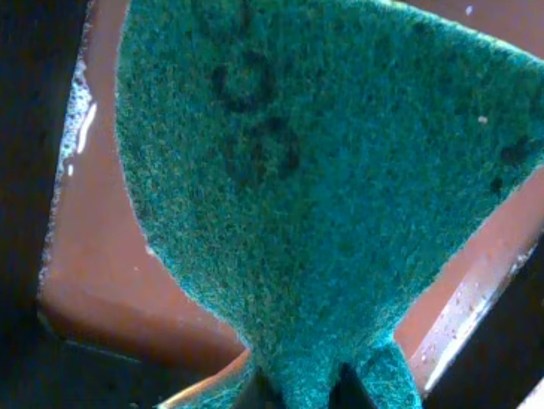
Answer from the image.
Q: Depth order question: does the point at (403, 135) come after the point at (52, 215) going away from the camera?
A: no
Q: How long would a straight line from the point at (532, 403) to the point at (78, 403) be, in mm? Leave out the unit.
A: 204
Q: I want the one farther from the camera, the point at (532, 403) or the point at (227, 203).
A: point at (532, 403)
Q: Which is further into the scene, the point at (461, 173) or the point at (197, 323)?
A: point at (197, 323)
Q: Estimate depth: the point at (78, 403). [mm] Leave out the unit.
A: 189
